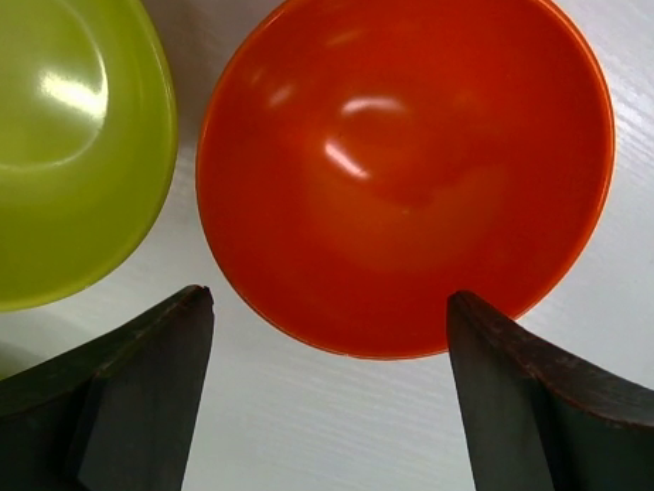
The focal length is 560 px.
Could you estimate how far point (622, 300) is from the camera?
It's roughly 23.3 cm from the lens.
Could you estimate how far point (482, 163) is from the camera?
It's roughly 18.1 cm from the lens.
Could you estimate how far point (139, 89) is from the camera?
It's roughly 16.9 cm from the lens.
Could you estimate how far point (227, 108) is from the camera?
It's roughly 13.6 cm from the lens.
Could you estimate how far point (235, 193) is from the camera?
It's roughly 15.5 cm from the lens.
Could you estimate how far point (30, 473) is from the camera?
It's roughly 6.7 cm from the lens.
